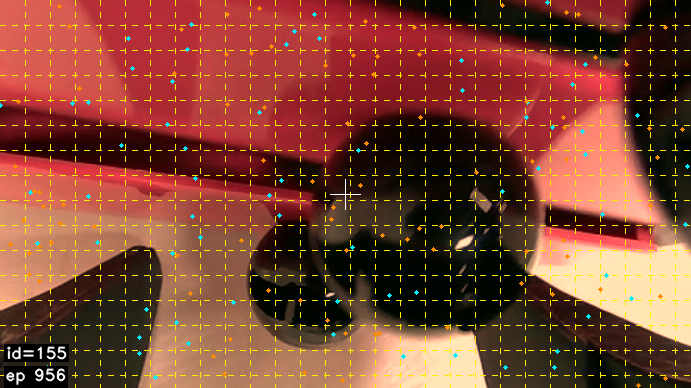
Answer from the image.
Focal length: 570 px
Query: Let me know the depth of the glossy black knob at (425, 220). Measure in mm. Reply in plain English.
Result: Roughly 65 millimeters.
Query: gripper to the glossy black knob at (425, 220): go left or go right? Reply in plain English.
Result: Right, I think.
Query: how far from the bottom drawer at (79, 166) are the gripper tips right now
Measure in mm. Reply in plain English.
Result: About 69 millimeters.
